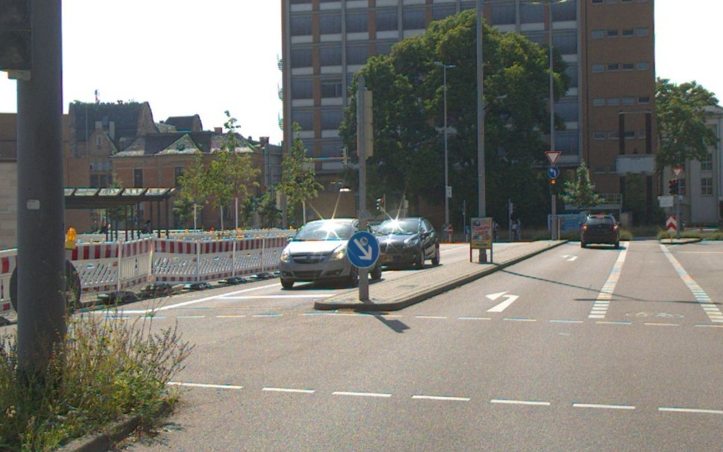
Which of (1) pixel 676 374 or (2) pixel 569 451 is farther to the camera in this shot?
(1) pixel 676 374

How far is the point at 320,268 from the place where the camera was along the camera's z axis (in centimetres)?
2342

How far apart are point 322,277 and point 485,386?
45.3ft

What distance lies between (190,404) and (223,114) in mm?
37518

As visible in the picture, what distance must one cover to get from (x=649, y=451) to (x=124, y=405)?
146 inches

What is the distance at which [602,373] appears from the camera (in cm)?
1077

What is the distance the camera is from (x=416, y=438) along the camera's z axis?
751cm

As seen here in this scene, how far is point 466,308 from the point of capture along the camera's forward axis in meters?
18.1

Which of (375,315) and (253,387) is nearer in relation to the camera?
(253,387)

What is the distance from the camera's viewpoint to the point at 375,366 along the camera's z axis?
443 inches

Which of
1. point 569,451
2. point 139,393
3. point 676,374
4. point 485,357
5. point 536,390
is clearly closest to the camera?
point 569,451

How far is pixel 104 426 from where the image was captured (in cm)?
728

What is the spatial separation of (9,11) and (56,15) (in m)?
0.42

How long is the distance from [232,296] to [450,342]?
9.56m

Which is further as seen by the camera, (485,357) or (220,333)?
(220,333)

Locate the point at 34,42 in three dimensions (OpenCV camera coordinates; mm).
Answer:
(-2318, -1236, 7703)

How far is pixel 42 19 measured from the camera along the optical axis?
7.81 meters

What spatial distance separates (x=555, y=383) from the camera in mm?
10202

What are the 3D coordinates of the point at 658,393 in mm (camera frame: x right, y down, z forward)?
(2631, 1417, 9648)

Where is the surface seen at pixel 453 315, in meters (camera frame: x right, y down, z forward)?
(1.42, 1.32, 16.75)

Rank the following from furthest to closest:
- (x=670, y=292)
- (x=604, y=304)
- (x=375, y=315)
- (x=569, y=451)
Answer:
(x=670, y=292), (x=604, y=304), (x=375, y=315), (x=569, y=451)

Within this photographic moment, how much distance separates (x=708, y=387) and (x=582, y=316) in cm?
661

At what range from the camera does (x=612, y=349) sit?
1261cm
